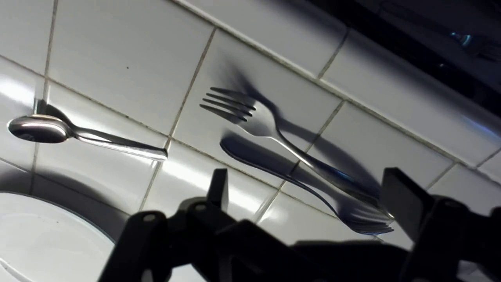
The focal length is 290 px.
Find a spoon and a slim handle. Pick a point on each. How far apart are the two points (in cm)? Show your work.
Spoon: at (42, 128), depth ≈ 25.4 cm
Slim handle: at (155, 154), depth ≈ 26.2 cm
Gap across the image ≈ 10.0 cm
Depth gap = 26.2 - 25.4 = 0.8 cm
Total distance = sqrt(gap across the image^2 + depth gap^2) = sqrt(10.0^2 + 0.8^2) = 10.0 cm
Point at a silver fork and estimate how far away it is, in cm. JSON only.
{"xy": [239, 108], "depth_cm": 23.3}
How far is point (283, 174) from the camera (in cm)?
25.5
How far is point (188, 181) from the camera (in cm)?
27.6
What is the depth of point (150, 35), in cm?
21.5
